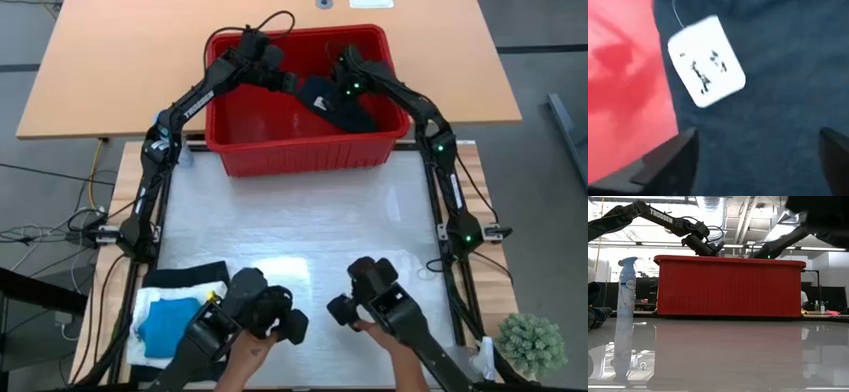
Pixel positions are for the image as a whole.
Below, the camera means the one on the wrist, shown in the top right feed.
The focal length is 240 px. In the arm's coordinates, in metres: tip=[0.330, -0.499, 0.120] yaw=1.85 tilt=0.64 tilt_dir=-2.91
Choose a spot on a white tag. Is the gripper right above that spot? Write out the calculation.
White tag: at (707, 62)
Where the gripper would land: (749, 146)
Offset right in the image ≈ -0.028 m
Offset up in the image ≈ 0.050 m
Image right, in the arm's axes = (cos(yaw), sin(yaw)) = (cos(1.85), sin(1.85)) = (-0.276, 0.961)
Image up, in the arm's axes = (-sin(yaw), cos(yaw)) = (-0.961, -0.276)
Move = offset right · image right + offset up · image up = -0.028 · (-0.276, 0.961) + 0.050 · (-0.961, -0.276) = (-0.040, -0.041) m
Goal = tip + move = (0.330, -0.499) + (-0.040, -0.041) = (0.290, -0.540) m
Length of the move = √((-0.040)² + (-0.041)²) = 0.057 m
Lined up (within 0.02 m)? 0.057 ≥ 0.02, so no
